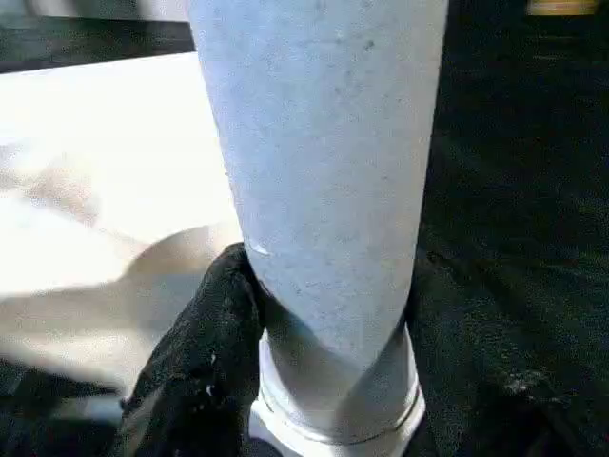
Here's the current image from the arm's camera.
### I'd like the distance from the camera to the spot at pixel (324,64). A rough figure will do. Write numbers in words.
Five centimetres

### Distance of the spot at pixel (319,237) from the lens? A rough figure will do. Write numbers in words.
Seven centimetres

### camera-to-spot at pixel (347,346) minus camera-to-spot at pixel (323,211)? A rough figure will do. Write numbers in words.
Two centimetres

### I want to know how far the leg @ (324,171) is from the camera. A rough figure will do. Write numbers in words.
Six centimetres

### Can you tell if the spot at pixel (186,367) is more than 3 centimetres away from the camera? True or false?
True

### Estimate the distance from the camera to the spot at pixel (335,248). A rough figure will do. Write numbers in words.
Seven centimetres

